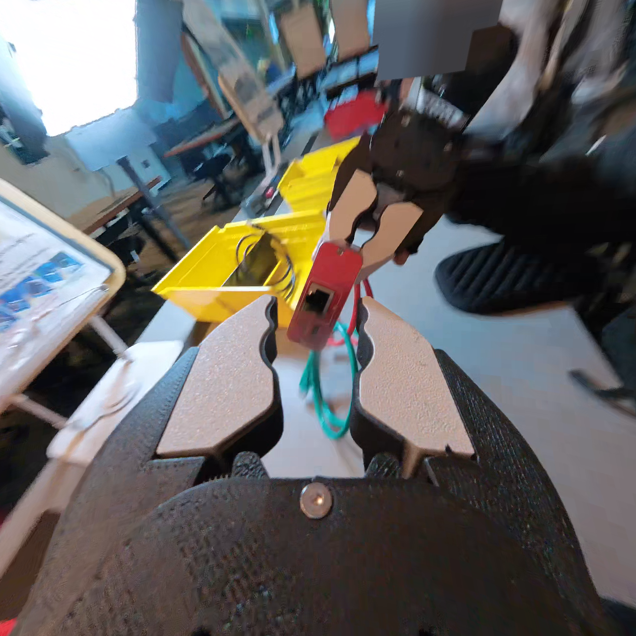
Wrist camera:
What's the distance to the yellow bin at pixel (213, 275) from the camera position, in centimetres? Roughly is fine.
61 cm.
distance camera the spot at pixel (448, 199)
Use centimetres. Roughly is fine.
21 cm.
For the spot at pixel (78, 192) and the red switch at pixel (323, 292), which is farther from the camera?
The spot at pixel (78, 192).
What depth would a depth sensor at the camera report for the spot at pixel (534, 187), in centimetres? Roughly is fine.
28 cm.
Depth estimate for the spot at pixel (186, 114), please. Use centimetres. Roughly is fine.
407 cm.
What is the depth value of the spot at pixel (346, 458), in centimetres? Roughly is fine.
29 cm.
